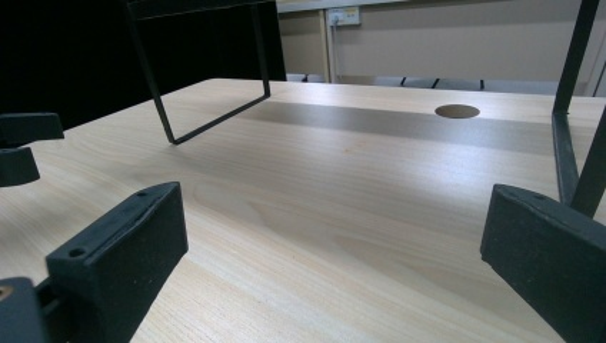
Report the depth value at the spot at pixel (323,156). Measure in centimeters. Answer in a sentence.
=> The z-distance from the camera to the spot at pixel (323,156) is 33.0 cm.
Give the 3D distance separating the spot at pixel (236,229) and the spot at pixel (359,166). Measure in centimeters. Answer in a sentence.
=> Taking depth into account, the spot at pixel (236,229) and the spot at pixel (359,166) are 13.3 cm apart.
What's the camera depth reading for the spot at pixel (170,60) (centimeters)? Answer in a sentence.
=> The depth of the spot at pixel (170,60) is 109.7 cm.
